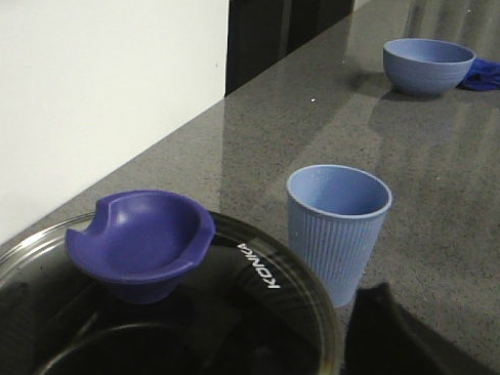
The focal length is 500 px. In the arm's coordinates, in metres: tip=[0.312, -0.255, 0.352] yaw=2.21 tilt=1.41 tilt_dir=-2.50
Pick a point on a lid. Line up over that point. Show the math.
Lid: pixel (230, 361)
Going straight down, the gripper lands: below the image
Error right in the image ~ 0.017 m
Error up in the image ~ 0.065 m
Image right, in the arm's axes = (cos(yaw), sin(yaw)) = (cos(2.21), sin(2.21)) = (-0.597, 0.803)
Image up, in the arm's axes = (-sin(yaw), cos(yaw)) = (-0.803, -0.597)
Move = error right * image right + error up * image up = 0.017 * (-0.597, 0.803) + 0.065 * (-0.803, -0.597) = (-0.062, -0.025) m
Target = tip + move = (0.312, -0.255) + (-0.062, -0.025) = (0.250, -0.280) m
Distance to move = sqrt((-0.062)**2 + (-0.025)**2) = 0.067 m
Lined up before the move (within 0.02 m)? 0.067 >= 0.02, so no
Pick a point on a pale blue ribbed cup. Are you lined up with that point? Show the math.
Pale blue ribbed cup: pixel (339, 203)
Going straight down, the gripper lands: below the image
Error right in the image ~ 0.127 m
Error up in the image ~ 0.280 m
Image right, in the arm's axes = (cos(yaw), sin(yaw)) = (cos(2.21), sin(2.21)) = (-0.597, 0.803)
Image up, in the arm's axes = (-sin(yaw), cos(yaw)) = (-0.803, -0.597)
Move = error right * image right + error up * image up = 0.127 * (-0.597, 0.803) + 0.280 * (-0.803, -0.597) = (-0.301, -0.065) m
Target = tip + move = (0.312, -0.255) + (-0.301, -0.065) = (0.011, -0.320) m
Distance to move = sqrt((-0.301)**2 + (-0.065)**2) = 0.308 m
Lined up (within 0.02 m)? 0.308 >= 0.02, so no
